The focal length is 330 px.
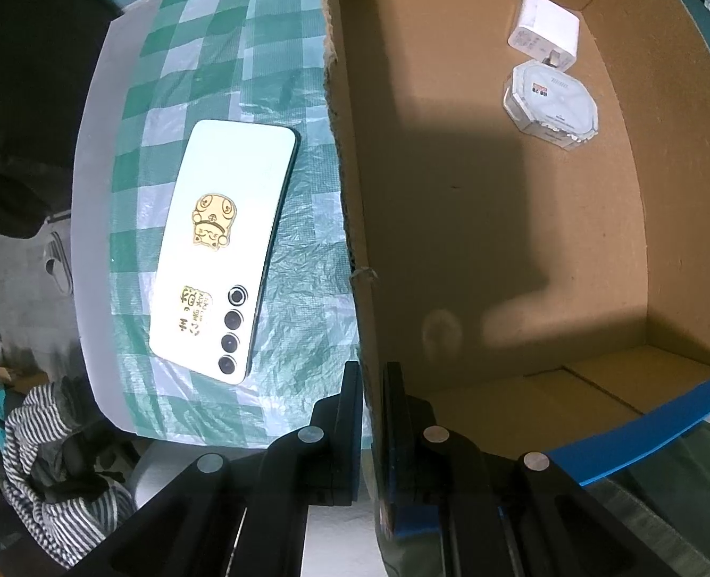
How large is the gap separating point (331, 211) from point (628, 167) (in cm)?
22.4

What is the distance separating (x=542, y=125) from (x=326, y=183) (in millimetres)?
136

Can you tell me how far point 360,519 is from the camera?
1.604 ft

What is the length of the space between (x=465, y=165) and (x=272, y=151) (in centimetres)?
11.4

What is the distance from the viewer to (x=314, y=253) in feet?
0.605

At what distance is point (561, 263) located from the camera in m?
0.178

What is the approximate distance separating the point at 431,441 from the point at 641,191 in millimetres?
246

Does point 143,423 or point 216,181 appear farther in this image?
point 143,423

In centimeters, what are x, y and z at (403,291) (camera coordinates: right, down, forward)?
(2.8, 0.2, 18.3)

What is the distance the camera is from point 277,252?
0.607ft

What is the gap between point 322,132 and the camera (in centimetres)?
17.8

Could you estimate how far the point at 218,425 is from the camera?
0.197 m

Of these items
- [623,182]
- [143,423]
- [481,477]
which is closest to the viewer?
[481,477]

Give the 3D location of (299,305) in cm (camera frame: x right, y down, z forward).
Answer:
(-3.2, 1.0, 18.7)

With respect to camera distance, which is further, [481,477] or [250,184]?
[250,184]

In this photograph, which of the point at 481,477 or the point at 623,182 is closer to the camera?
the point at 481,477

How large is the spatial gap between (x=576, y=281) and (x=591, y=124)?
105 mm

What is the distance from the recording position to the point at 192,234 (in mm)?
182

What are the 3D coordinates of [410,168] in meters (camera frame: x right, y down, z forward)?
(0.032, -0.069, 0.177)

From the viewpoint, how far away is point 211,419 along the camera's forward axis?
0.197 meters

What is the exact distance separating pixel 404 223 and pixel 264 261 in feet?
0.270

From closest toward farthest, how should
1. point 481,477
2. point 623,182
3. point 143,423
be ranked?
point 481,477 < point 623,182 < point 143,423

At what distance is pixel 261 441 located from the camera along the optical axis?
0.645 ft
